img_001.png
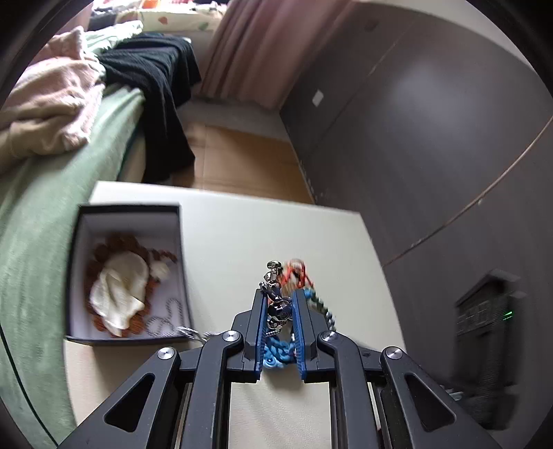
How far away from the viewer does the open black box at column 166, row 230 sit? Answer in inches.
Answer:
It's roughly 7.5 inches from the lens.
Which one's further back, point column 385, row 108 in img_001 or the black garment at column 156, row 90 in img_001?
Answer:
That's point column 385, row 108 in img_001.
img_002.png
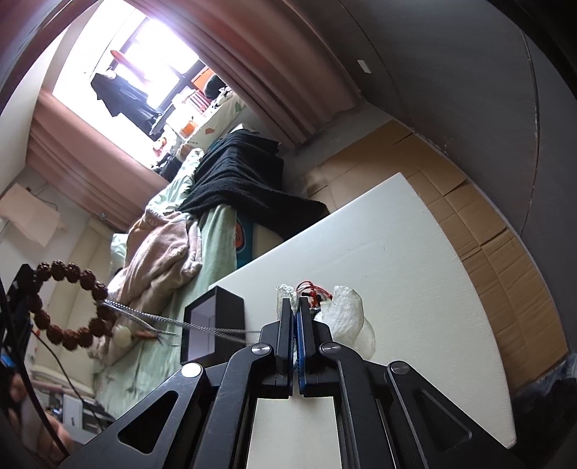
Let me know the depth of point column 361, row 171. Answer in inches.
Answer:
Maybe 39.5 inches.
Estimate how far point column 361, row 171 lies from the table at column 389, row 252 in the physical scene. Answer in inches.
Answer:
I'd say 34.9 inches.
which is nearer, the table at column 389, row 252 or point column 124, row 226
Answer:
Closer: the table at column 389, row 252
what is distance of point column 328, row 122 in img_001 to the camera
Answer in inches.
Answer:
It's 38.1 inches away.
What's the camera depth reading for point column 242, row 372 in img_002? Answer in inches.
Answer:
Approximately 2.6 inches.
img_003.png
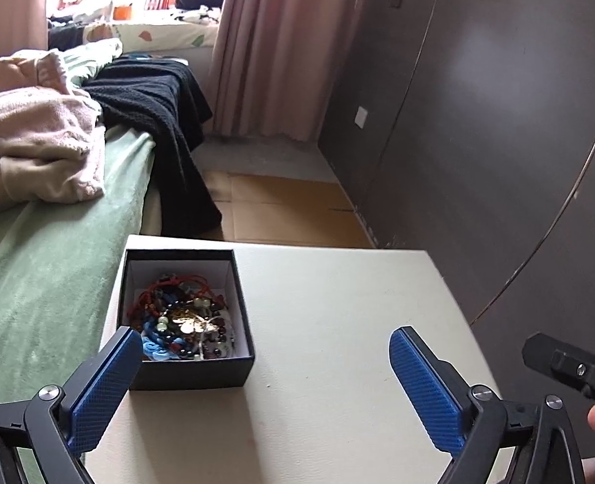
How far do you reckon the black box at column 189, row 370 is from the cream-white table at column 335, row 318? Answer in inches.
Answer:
Close to 6.9 inches.
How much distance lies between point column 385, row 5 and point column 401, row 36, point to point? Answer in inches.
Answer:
Just about 9.5 inches.
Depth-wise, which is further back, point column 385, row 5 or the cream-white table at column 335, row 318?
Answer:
The more distant is point column 385, row 5.
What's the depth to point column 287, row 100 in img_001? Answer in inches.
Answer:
Depth: 52.7 inches.
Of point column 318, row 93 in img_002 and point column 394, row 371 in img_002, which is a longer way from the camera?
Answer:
The more distant is point column 318, row 93 in img_002.
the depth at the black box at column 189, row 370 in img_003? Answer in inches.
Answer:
Roughly 7.6 inches from the viewpoint.
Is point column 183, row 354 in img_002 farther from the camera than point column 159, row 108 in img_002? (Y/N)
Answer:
N
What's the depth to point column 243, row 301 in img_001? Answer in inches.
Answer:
8.4 inches from the camera.
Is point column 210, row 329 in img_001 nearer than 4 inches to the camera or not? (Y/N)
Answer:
N
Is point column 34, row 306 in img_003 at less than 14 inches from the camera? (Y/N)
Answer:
Y
